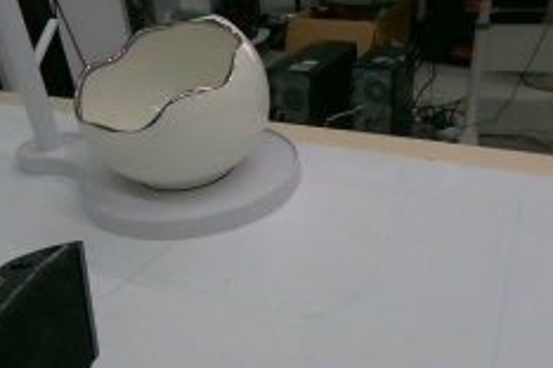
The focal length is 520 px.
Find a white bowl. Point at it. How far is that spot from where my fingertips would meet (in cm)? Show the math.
Where the fingertips would meet: pixel (321, 269), depth ≈ 11.2 cm
White bowl: pixel (171, 104), depth ≈ 30.3 cm
Ahead = object depth - fingertip depth = 30.3 - 11.2 = 19.1 cm
Right of the fingertips ≈ -7.4 cm
Down from the fingertips ≈ -8.6 cm
Straight-line distance = √(ahead² + right² + down²) = √(19.1² + (-7.4)² + (-8.6)²) = 22.2 cm
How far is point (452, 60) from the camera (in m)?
2.64
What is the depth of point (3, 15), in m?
0.38
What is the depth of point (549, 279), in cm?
27.8
